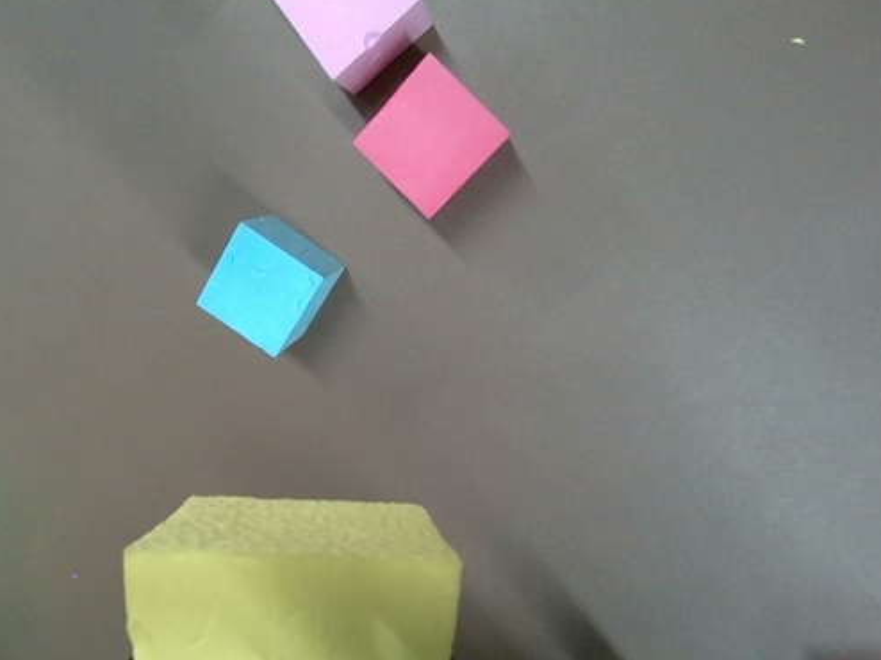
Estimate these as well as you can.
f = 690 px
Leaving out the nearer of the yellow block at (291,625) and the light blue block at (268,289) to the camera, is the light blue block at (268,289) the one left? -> yes
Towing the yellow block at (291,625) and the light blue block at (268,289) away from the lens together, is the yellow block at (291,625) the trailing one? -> yes
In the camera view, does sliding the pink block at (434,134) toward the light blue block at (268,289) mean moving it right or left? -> left
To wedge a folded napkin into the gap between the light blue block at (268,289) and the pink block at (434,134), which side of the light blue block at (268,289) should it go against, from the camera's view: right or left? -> right
